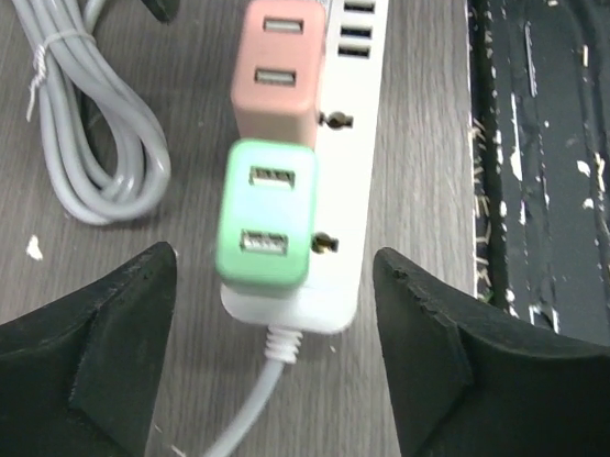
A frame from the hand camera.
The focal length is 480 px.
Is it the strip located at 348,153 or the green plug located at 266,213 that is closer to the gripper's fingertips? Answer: green plug
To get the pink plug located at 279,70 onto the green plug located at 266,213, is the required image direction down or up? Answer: down
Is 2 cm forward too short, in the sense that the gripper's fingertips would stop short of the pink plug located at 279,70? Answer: Yes
